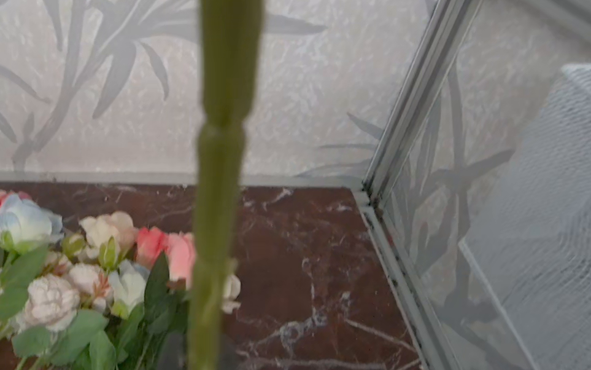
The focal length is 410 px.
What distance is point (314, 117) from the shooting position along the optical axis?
26.55 inches

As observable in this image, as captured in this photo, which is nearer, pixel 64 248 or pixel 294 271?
pixel 64 248

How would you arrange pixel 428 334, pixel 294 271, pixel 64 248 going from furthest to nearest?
1. pixel 428 334
2. pixel 294 271
3. pixel 64 248

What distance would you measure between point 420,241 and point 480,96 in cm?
22.7

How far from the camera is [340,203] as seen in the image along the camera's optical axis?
2.324 ft

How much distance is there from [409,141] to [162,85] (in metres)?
0.389

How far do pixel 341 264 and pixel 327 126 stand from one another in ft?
0.653

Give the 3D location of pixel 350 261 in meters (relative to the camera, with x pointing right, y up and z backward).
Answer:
(0.068, -0.095, -0.639)

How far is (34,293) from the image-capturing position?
1.324 feet

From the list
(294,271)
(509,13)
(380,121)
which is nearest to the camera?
(509,13)

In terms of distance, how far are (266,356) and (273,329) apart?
3.1 centimetres

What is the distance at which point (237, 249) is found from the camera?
1.971 feet

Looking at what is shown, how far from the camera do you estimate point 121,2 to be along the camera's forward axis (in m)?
0.475

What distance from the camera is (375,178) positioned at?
2.495 feet

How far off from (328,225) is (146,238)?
27.9 cm

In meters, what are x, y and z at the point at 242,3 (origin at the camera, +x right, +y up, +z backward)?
(-0.006, 0.021, -0.048)

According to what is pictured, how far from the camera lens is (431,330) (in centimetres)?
66.1

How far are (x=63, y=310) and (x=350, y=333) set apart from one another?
34.0 cm

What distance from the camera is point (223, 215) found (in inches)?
2.46

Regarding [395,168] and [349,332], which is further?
[395,168]

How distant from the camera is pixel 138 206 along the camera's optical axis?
0.604 m

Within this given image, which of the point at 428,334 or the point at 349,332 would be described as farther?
the point at 428,334

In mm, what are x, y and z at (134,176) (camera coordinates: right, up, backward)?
(-263, 10, -642)
